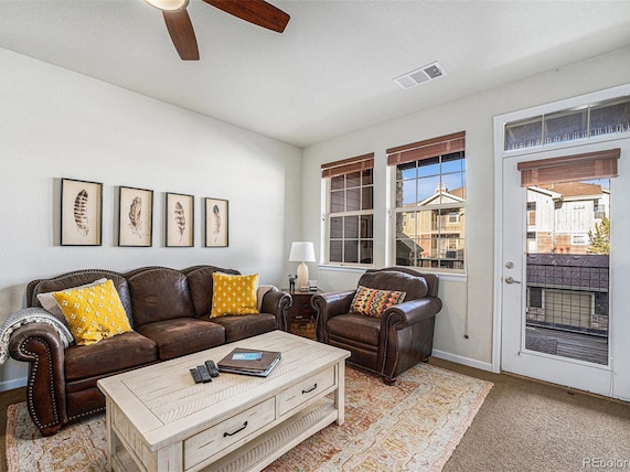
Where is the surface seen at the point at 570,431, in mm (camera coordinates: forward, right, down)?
(2115, 1654, 1271)

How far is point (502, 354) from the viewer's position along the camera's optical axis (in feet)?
9.96

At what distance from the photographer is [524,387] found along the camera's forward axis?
8.96 feet

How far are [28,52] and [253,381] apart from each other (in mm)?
3147

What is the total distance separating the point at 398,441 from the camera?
6.42 feet

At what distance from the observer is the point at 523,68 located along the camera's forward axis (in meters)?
2.79

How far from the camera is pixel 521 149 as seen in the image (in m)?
3.00

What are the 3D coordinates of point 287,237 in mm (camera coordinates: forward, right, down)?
(4720, -425, 26)

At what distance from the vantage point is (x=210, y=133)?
3.77m

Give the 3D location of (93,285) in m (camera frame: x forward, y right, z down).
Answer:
(2.56, -1.87, 0.41)

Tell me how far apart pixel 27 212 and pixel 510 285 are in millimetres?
4311

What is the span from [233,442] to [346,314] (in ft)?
6.40

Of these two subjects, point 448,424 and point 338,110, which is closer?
point 448,424

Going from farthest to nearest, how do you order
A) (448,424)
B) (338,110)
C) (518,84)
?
(338,110) → (518,84) → (448,424)

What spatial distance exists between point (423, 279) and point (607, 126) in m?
1.94

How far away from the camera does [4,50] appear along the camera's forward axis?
242 centimetres

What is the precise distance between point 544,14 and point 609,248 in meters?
1.82

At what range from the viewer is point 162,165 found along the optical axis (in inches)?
132

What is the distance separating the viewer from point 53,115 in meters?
2.66

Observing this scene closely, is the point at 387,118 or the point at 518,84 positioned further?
the point at 387,118

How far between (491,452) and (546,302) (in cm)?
156

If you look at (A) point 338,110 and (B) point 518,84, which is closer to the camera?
(B) point 518,84

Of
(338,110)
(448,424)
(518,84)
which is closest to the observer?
(448,424)
